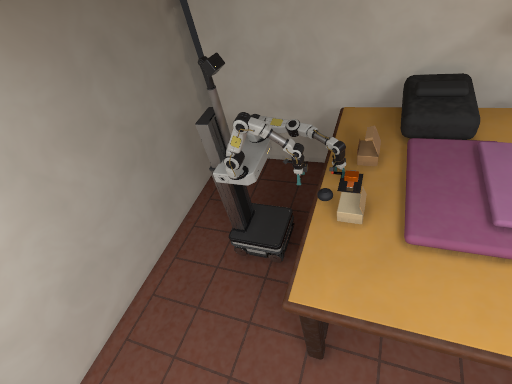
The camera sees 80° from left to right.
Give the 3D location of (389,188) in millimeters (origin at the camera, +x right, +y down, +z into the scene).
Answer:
(754, -20, 1734)

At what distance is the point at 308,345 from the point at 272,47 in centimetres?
222.1

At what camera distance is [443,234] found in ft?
4.597

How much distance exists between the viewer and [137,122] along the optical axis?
7.684ft

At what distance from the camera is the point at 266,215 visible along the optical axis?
253.3cm

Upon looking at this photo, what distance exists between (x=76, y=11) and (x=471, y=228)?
7.915 feet

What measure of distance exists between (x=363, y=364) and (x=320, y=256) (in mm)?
875

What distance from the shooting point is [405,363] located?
1825 millimetres

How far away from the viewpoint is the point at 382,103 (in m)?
2.557

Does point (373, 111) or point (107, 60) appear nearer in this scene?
point (107, 60)

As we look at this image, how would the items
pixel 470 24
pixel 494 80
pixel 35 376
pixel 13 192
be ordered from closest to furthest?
pixel 13 192
pixel 35 376
pixel 470 24
pixel 494 80

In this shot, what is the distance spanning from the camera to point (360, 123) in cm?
221.6

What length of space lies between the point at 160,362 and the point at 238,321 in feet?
1.936

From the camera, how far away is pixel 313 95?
271.6 cm

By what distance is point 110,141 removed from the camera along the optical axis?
2131 mm

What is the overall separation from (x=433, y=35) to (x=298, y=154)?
1430 mm

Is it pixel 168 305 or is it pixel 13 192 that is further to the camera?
pixel 168 305

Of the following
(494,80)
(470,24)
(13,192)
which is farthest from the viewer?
(494,80)

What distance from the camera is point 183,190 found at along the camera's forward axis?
2986mm

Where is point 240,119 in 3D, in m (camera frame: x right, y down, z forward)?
(-0.077, -0.360, 1.526)

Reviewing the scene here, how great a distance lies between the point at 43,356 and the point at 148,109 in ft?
5.896

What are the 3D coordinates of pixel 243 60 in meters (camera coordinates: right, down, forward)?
(-0.110, -1.157, 2.703)

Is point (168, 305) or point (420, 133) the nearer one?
point (420, 133)
